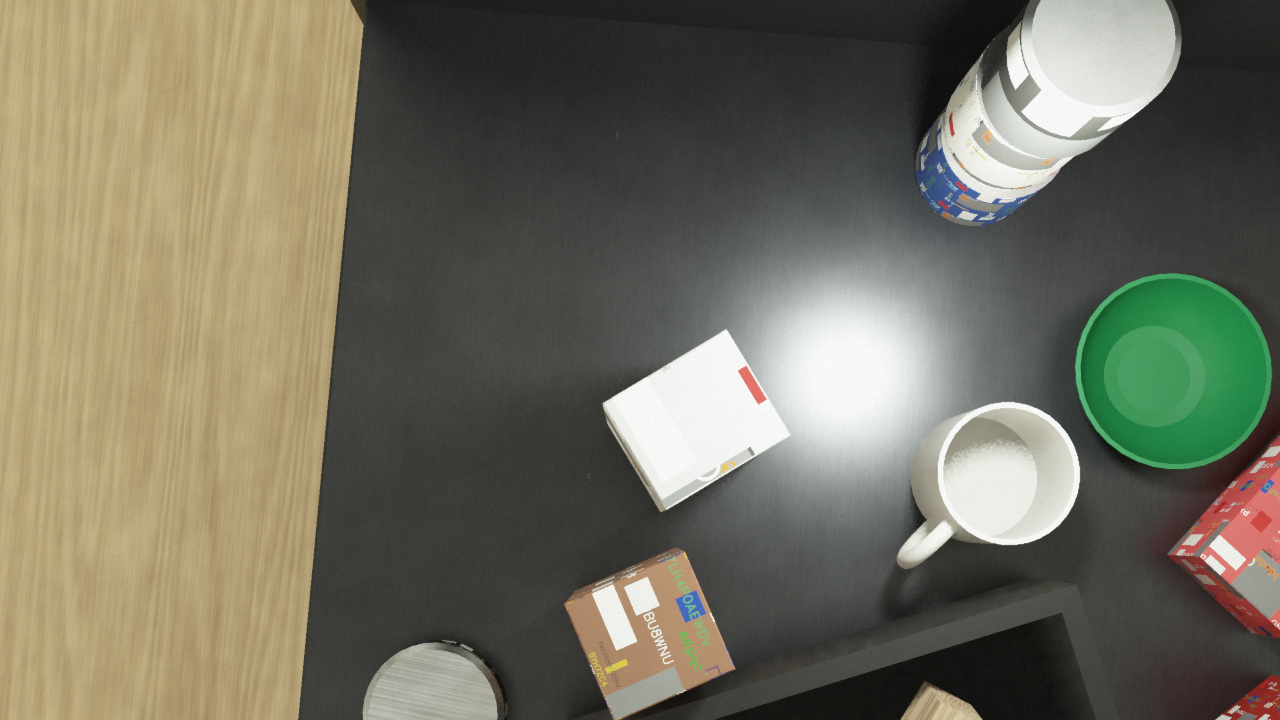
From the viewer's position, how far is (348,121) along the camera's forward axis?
6.966 feet

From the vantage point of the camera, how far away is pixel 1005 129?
0.967m

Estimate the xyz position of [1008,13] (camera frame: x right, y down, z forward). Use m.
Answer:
(0.217, -0.204, 1.127)

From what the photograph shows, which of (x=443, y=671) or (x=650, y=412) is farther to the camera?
(x=443, y=671)

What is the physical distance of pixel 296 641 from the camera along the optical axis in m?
2.074

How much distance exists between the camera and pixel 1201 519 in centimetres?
118.1

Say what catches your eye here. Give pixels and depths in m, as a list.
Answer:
- mug (991,479): 1.186 m
- box (648,633): 0.985 m

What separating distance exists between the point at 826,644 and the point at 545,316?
0.266 m

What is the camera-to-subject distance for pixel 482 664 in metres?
1.147

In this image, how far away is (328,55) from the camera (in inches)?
83.84

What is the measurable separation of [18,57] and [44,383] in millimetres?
366

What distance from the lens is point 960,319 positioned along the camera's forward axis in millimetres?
1198

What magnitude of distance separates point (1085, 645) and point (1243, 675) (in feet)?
0.576

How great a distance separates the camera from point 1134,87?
875mm

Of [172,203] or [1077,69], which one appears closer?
[1077,69]

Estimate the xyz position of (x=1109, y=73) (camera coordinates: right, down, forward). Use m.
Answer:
(0.215, -0.131, 0.876)

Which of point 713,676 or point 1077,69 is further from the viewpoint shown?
point 713,676

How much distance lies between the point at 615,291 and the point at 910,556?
0.250 m
